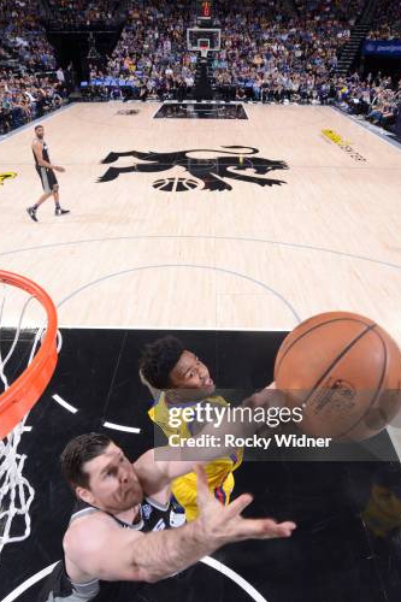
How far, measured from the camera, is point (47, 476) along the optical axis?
3022 mm

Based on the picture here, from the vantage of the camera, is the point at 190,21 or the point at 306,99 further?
the point at 190,21

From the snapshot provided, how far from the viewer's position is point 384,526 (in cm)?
271

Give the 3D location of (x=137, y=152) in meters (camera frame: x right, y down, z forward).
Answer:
(-1.54, -3.68, 11.41)

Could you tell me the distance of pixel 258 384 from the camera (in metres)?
3.78

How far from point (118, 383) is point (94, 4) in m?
28.5

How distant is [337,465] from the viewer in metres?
3.11

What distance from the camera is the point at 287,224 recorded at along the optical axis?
730cm

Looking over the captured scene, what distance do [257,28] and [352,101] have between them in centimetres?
990

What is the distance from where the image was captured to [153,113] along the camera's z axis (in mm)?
16968

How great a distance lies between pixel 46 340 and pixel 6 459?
0.99 metres

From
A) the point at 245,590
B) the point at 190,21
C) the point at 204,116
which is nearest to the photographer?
the point at 245,590

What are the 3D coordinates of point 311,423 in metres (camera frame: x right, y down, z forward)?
(0.57, 0.62, 2.34)

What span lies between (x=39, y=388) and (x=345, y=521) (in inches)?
76.4

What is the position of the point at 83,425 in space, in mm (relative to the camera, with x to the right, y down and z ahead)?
(-855, 914, 3389)

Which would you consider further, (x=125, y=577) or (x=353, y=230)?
(x=353, y=230)

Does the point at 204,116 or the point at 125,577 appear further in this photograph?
the point at 204,116

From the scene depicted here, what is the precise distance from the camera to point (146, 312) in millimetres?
4908

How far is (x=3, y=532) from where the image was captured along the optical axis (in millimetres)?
2699

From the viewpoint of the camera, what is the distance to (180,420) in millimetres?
2064

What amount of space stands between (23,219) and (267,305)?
4.48 m

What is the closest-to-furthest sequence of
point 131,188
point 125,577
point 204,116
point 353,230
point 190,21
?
point 125,577 → point 353,230 → point 131,188 → point 204,116 → point 190,21

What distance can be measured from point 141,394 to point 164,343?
1.86 m
